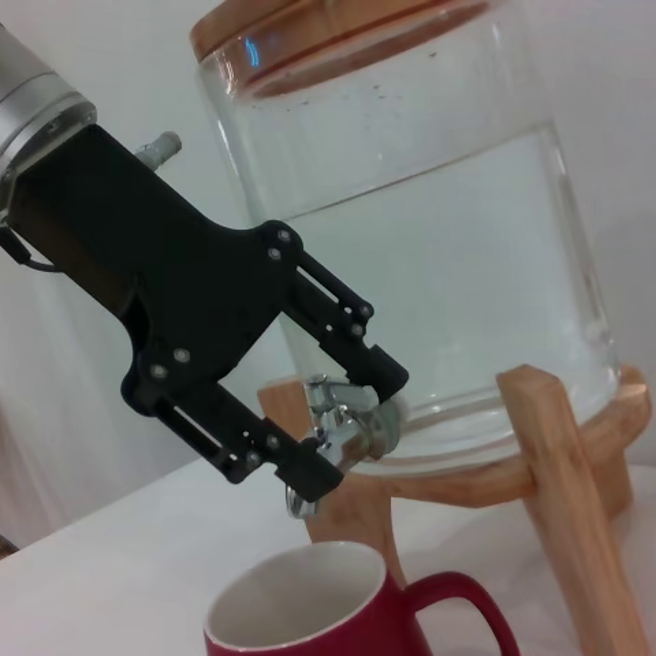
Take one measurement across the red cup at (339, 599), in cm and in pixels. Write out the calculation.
Real size ≈ 12.5 cm
Endpoints: (217, 599), (491, 599)
Size in the image = 491 - 217 = 274 px
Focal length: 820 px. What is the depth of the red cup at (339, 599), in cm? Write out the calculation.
Distance = focal length * real size / size in the image = 820 * 12.5 / 274 = 37.4 cm
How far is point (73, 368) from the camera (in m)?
1.41
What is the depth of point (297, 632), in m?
0.40
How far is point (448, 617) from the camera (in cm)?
46.4
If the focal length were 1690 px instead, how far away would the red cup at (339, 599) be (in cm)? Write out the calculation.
Distance = focal length * real size / size in the image = 1690 * 12.5 / 274 = 77.1 cm
